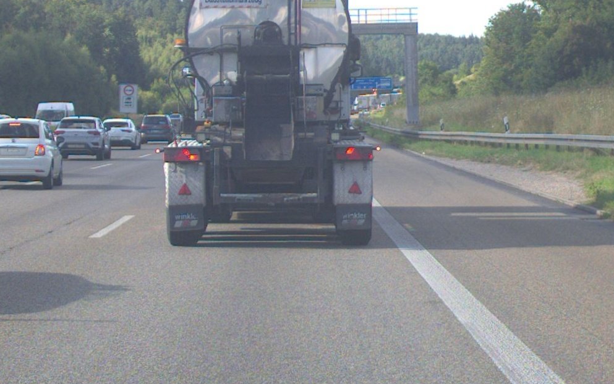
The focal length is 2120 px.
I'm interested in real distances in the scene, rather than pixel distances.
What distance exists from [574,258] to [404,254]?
1.88 meters

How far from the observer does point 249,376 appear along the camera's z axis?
12.5 m

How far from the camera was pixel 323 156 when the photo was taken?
79.9 ft

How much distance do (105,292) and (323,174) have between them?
21.5 ft

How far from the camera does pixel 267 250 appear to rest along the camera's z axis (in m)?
24.0

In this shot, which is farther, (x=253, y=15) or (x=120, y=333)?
(x=253, y=15)

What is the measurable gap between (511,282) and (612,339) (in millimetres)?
4630

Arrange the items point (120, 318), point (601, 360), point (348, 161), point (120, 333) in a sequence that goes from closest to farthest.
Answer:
point (601, 360) → point (120, 333) → point (120, 318) → point (348, 161)

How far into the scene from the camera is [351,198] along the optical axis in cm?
2431

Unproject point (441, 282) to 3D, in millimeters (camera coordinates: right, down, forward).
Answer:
(1221, 822, 19329)

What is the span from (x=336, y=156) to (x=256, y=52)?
1667 mm

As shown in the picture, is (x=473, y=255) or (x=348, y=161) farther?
(x=348, y=161)

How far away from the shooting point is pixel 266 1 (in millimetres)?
24966

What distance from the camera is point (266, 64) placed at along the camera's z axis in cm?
2497

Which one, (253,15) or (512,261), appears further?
(253,15)

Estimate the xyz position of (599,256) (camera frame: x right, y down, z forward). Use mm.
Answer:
(3162, 692, 22884)

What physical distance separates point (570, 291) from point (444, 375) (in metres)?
6.07

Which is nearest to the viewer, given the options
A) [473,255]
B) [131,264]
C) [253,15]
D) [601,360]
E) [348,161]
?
[601,360]

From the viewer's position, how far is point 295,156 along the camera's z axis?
79.3 ft

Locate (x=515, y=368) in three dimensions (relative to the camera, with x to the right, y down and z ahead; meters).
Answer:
(1.27, 1.06, 12.92)

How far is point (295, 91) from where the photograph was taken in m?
25.0

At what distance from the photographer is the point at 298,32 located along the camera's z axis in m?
24.8

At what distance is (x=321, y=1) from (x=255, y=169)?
2171 millimetres
